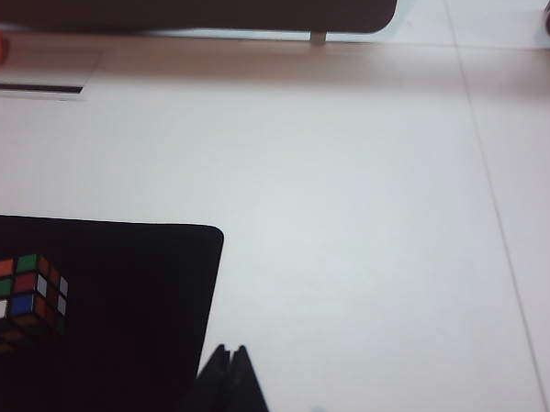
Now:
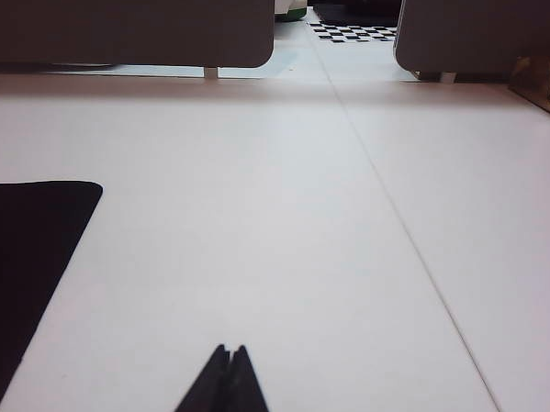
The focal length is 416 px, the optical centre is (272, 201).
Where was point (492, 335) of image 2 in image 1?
out of view
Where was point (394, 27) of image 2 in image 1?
out of view
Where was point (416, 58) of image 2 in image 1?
out of view
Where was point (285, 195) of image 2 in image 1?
[398, 254]
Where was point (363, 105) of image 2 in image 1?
[493, 98]
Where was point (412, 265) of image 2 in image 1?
[525, 372]
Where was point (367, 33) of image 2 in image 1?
out of view
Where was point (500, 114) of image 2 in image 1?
out of view
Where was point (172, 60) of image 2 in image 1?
[277, 26]
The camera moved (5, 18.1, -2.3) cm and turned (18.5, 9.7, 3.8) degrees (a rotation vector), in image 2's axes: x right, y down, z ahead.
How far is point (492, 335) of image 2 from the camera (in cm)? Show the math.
In image 1: out of view, so can't triangulate
Estimated depth ≈ 27.7 cm
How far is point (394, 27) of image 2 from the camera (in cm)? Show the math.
In image 1: out of view, so can't triangulate
Estimated depth ≈ 110.2 cm
